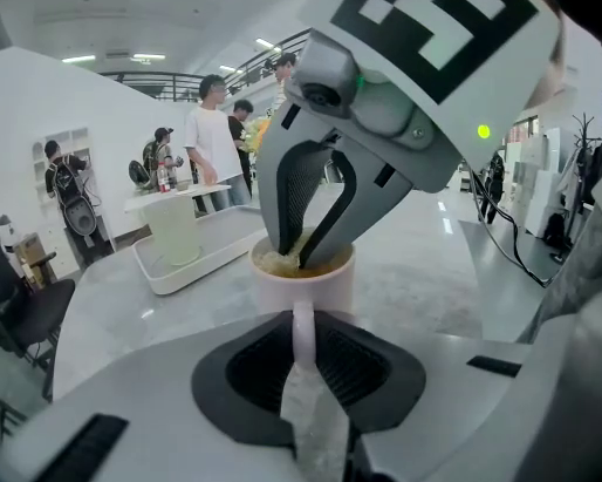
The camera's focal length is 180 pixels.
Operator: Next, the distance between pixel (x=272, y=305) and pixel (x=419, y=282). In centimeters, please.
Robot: Straight line: 21.4 centimeters.
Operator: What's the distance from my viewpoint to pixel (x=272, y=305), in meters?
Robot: It's about 0.108 meters away.
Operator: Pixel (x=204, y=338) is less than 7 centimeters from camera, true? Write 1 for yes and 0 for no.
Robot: 0
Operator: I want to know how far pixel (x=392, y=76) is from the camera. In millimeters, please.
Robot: About 57 millimeters.
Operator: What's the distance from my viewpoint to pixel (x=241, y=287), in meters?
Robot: 0.234 meters or so.
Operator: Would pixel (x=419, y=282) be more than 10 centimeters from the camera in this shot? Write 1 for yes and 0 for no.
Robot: 1
